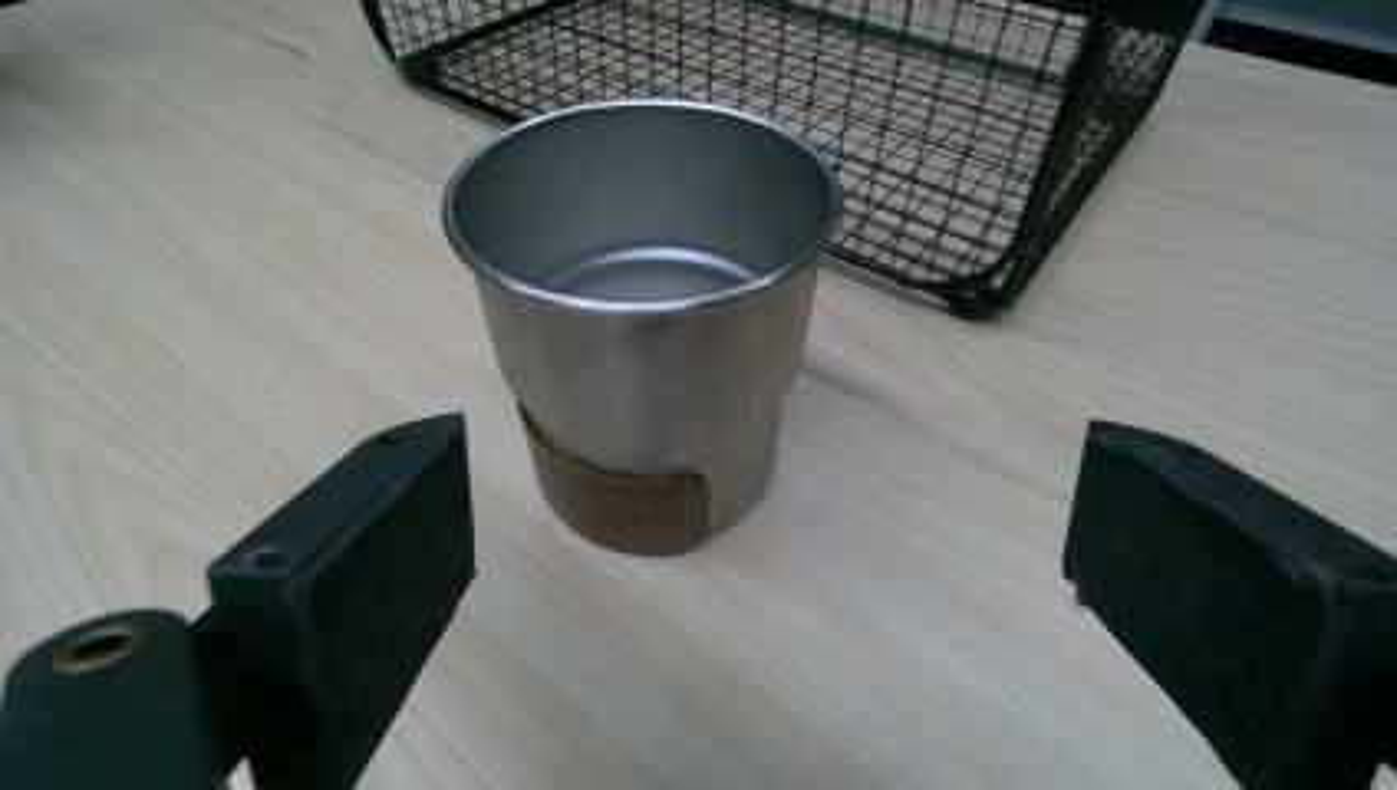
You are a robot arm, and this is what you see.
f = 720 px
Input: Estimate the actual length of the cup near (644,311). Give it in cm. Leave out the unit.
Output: 10.5
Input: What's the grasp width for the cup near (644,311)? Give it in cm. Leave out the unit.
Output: 6.7
